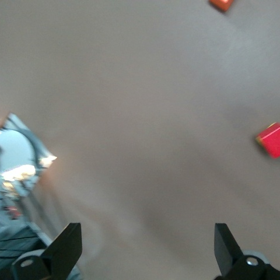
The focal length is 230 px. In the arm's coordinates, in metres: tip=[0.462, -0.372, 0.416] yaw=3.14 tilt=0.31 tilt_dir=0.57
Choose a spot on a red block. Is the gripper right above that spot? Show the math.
Red block: pixel (276, 140)
Spot straight below the gripper: (202, 125)
Gap right in the image ≈ 0.162 m
Gap up in the image ≈ -0.020 m
Image right, in the arm's axes = (cos(yaw), sin(yaw)) = (cos(3.14), sin(3.14)) = (-1.000, 0.002)
Image up, in the arm's axes = (-sin(yaw), cos(yaw)) = (-0.002, -1.000)
Move = gap right × image right + gap up × image up = 0.162 × (-1.000, 0.002) + (-0.020) × (-0.002, -1.000) = (-0.162, 0.020) m
Target = tip + move = (0.462, -0.372) + (-0.162, 0.020) = (0.300, -0.352) m
Distance to move = √((-0.162)² + 0.020²) = 0.163 m
Lined up (within 0.02 m)? 0.163 ≥ 0.02, so no
